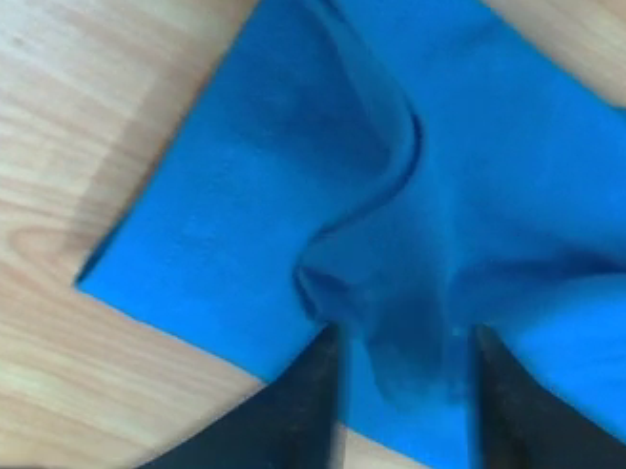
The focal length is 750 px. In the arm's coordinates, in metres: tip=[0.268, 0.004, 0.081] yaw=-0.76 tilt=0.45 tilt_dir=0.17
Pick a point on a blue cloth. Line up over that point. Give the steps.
Blue cloth: pixel (388, 170)
Going straight down, the gripper lands at: (339, 196)
Offset right in the picture ≈ 0.013 m
Offset up in the picture ≈ 0.007 m
Picture right, in the arm's axes = (cos(yaw), sin(yaw)) = (cos(-0.76), sin(-0.76)) = (0.725, -0.689)
Picture up, in the arm's axes = (-sin(yaw), cos(yaw)) = (0.689, 0.725)
Move = offset right × picture right + offset up × picture up = 0.013 × (0.725, -0.689) + 0.007 × (0.689, 0.725) = (0.014, -0.004) m
New position = tip + move = (0.268, 0.004) + (0.014, -0.004) = (0.282, 0.000) m
Distance to move = √(0.014² + (-0.004)²) = 0.015 m
Already lined up (within 0.02 m)? 0.015 < 0.02, so yes
